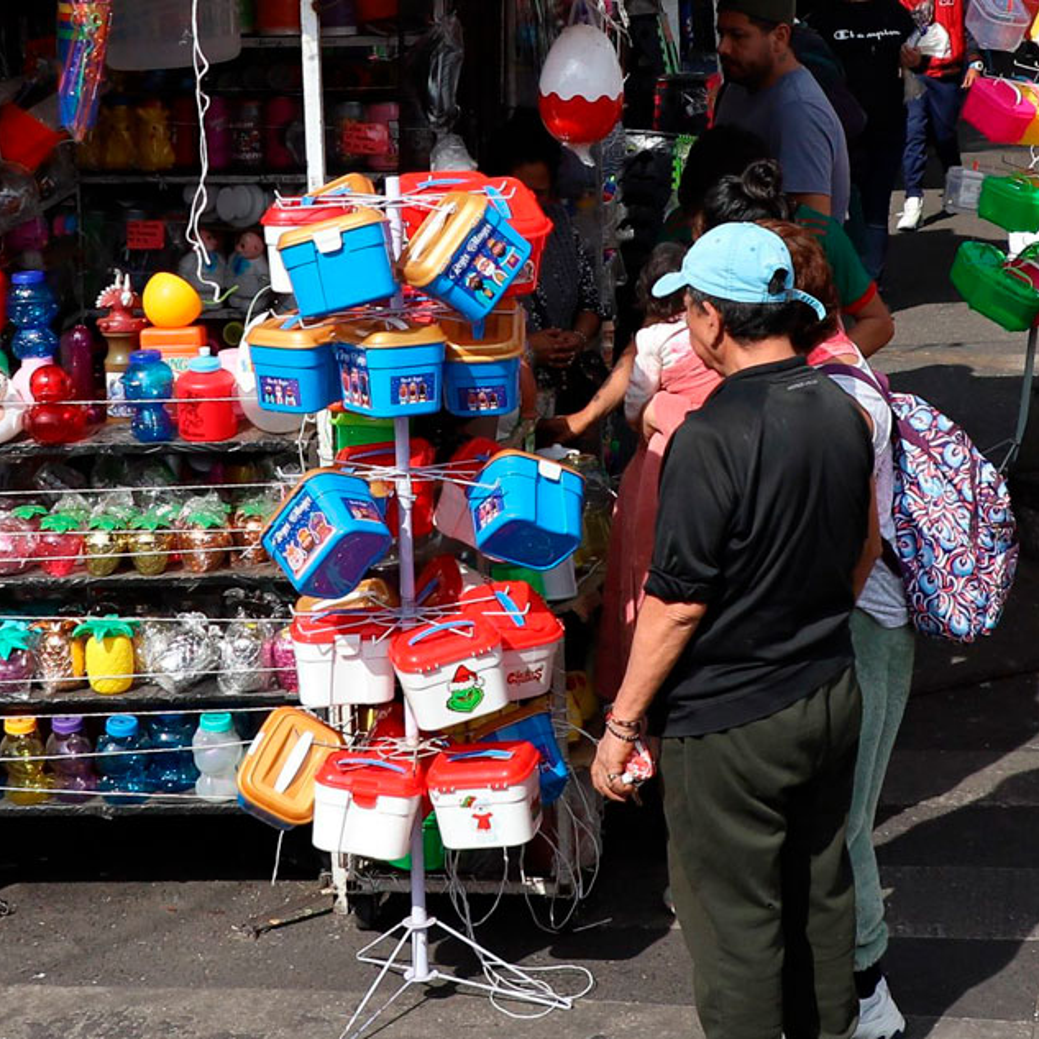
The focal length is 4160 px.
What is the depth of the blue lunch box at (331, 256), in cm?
842.2
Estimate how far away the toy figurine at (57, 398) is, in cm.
1007.8
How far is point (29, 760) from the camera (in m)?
10.398
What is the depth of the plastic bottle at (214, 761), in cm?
1021.9
